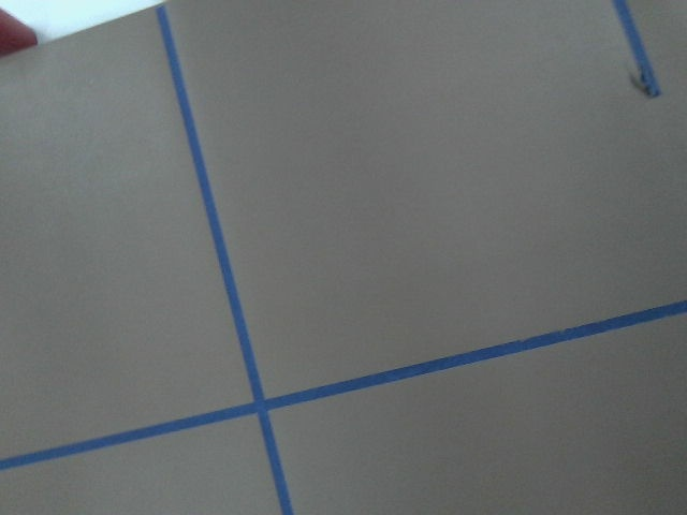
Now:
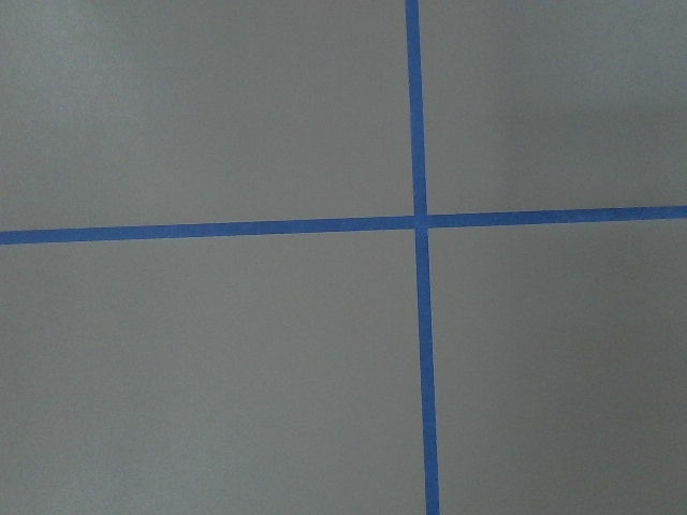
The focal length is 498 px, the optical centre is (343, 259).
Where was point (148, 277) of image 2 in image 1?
[58, 492]
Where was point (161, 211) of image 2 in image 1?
[59, 436]
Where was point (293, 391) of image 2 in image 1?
out of view
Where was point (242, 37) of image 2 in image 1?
[94, 282]
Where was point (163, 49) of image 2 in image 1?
[38, 305]
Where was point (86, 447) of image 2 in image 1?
out of view
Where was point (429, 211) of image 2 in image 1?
[266, 396]
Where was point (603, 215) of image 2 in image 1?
[413, 370]
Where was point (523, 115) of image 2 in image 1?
[327, 298]
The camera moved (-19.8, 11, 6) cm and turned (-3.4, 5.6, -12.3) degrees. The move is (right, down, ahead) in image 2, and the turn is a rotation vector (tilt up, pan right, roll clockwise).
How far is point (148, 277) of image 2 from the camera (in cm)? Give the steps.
In image 1: (58, 492)
Lens distortion: small
Without the rotation = (58, 492) rotated by (3.4, -5.6, 12.3) degrees = (-46, 398)
Shift in x = -46 - 148 = -194 px
Pixels from centre = -46 - 343 = -389 px
Depth = (focal length * move right - pixels from centre * move ahead) / shift = (498 * (-19.8) - (-389) * 6) / (-194) = (-9860.4 - (-2334)) / (-194) = -7526.4 / (-194) = 38.8 cm
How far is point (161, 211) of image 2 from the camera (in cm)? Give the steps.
In image 1: (59, 436)
Lens distortion: small
Without the rotation = (59, 436) rotated by (3.4, -5.6, 12.3) degrees = (-34, 342)
Shift in x = -34 - 161 = -195 px
Pixels from centre = -34 - 343 = -377 px
Depth = (focal length * move right - pixels from centre * move ahead) / shift = (498 * (-19.8) - (-377) * 6) / (-195) = (-9860.4 - (-2262)) / (-195) = -7598.4 / (-195) = 39.0 cm
